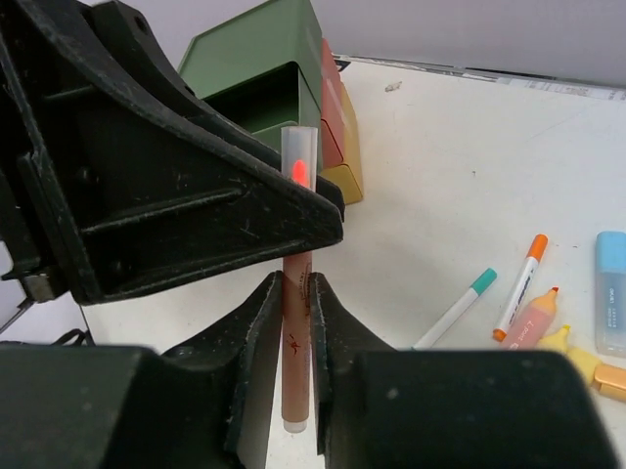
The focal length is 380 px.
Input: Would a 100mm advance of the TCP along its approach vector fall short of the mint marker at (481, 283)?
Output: Yes.
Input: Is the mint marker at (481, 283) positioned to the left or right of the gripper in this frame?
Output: Right.
